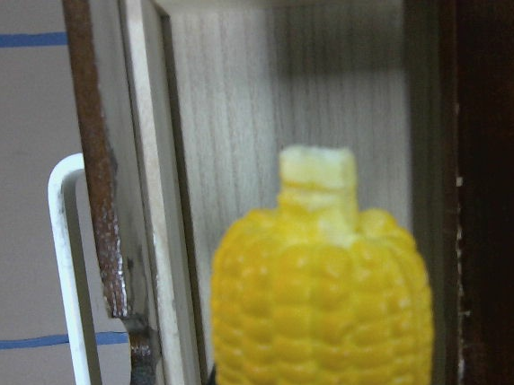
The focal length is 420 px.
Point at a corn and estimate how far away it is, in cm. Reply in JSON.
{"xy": [321, 298], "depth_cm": 9.8}
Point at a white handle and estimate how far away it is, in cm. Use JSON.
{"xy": [67, 170], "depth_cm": 18.9}
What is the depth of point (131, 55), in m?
0.174
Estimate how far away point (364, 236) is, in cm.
10.8
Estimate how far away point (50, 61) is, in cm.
32.4
